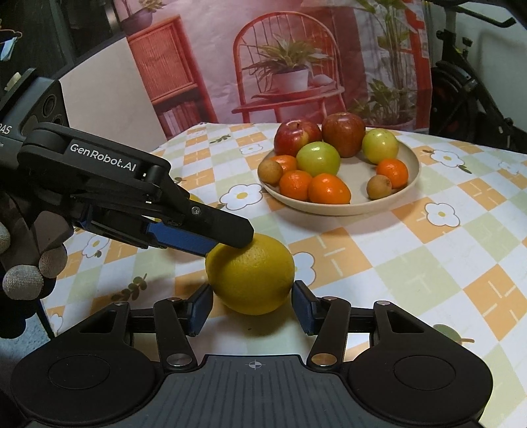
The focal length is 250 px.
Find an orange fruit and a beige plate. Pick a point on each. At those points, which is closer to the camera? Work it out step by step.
Orange fruit: at (326, 188), depth: about 21.5 cm
Beige plate: at (355, 171), depth: about 27.6 cm
Compare the depths: 21.5 < 27.6
Answer: orange fruit
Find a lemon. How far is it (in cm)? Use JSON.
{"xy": [251, 278], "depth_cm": 13.0}
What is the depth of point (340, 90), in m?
0.834
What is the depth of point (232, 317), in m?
0.179
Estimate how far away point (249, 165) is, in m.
0.369
